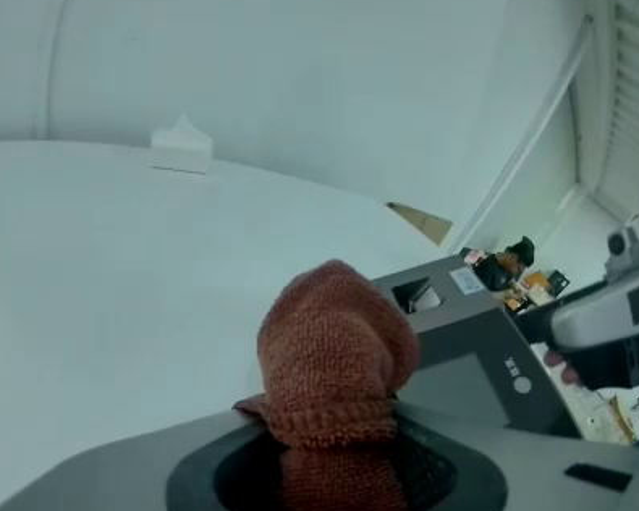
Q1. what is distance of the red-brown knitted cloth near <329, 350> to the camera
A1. The camera is 3.0 inches from the red-brown knitted cloth near <329, 350>.

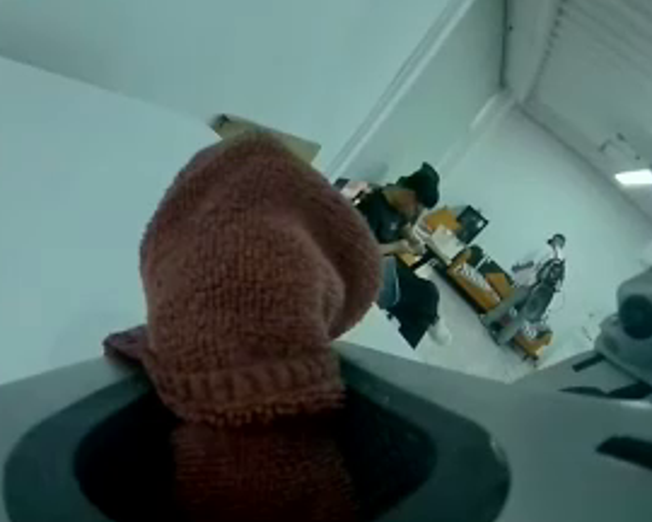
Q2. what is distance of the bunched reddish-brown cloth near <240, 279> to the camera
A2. The camera is 3.0 inches from the bunched reddish-brown cloth near <240, 279>.

